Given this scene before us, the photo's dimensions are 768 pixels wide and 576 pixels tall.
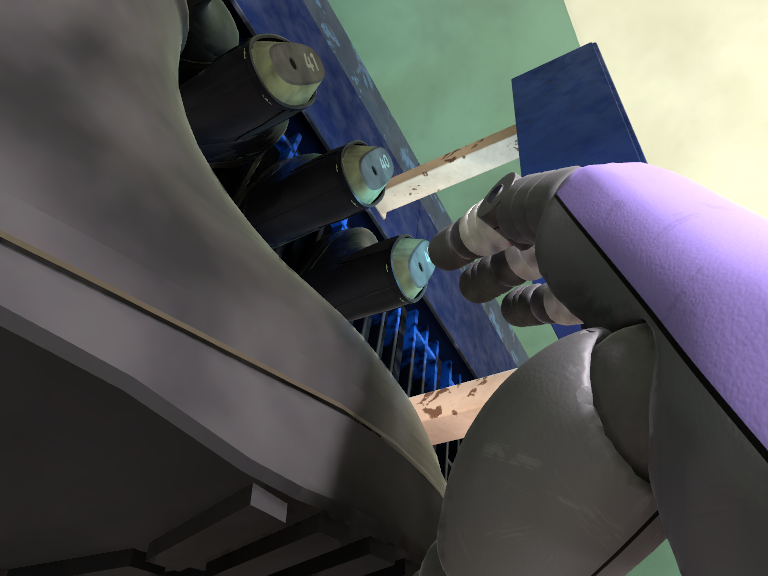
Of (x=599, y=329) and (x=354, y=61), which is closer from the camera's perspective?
(x=599, y=329)

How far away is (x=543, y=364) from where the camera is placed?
3.41 inches

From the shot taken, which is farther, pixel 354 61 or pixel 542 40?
pixel 542 40

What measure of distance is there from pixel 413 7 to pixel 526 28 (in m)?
0.263

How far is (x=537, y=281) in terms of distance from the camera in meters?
0.535

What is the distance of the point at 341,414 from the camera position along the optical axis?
149mm

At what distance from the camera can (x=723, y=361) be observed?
0.065 metres

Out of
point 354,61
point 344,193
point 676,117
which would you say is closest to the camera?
point 344,193

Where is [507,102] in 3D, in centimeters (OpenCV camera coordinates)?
(30.5, -45.8, 154.9)

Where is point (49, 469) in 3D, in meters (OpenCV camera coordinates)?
(-0.070, 0.038, 0.131)

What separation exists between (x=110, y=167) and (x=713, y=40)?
1.591m

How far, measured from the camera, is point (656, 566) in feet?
5.996

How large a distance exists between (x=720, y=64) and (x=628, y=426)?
1.637 metres

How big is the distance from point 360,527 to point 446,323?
1045 mm

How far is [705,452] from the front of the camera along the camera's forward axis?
0.203ft

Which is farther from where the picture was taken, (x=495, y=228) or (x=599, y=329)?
(x=495, y=228)

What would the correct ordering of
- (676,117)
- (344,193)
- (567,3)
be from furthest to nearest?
1. (676,117)
2. (567,3)
3. (344,193)

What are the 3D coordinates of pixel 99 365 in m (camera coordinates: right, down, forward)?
(-0.049, 0.013, 0.108)

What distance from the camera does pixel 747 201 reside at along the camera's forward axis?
1.648 metres

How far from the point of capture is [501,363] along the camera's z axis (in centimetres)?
143.0

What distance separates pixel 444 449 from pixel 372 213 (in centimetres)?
42.8

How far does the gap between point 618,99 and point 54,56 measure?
668mm

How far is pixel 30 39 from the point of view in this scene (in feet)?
0.448
